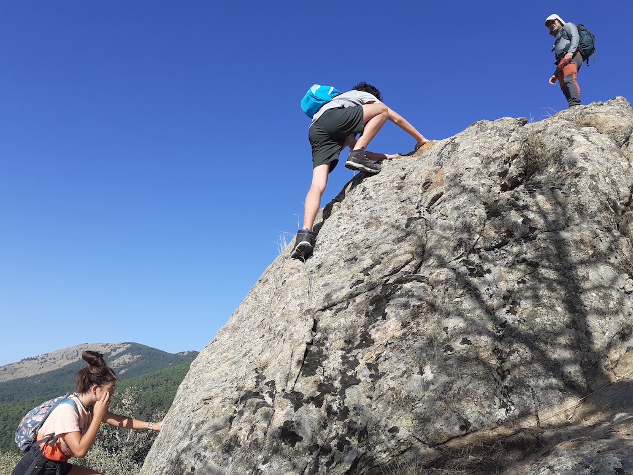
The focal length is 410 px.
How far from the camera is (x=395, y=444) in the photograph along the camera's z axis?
11.1 feet

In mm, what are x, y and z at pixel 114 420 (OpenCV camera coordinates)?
(-2239, 2028, 4586)

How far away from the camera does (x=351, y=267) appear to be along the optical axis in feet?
16.0

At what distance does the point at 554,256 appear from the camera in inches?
160

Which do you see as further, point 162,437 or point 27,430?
point 162,437

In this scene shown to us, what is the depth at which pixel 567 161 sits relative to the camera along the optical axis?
480 centimetres

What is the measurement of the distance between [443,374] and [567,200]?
94.6 inches

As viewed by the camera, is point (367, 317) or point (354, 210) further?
point (354, 210)

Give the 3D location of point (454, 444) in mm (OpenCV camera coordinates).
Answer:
(1097, 1645, 3299)

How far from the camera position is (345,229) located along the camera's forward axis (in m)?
5.60

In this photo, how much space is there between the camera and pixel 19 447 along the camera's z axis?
11.9 ft

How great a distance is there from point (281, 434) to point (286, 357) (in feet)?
2.67

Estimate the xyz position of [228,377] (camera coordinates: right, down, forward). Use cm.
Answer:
(-99, 158, 466)

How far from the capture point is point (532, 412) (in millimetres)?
3279

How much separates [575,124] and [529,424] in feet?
14.1

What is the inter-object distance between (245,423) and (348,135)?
436 centimetres

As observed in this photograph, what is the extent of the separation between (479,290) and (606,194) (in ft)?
6.12

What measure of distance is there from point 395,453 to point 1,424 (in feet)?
283

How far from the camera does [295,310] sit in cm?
470

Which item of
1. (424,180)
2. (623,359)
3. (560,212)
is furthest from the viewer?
(424,180)

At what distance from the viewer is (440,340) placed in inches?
149

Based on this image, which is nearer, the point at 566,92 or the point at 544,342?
the point at 544,342

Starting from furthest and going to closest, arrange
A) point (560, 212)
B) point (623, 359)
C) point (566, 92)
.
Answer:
point (566, 92) > point (560, 212) > point (623, 359)
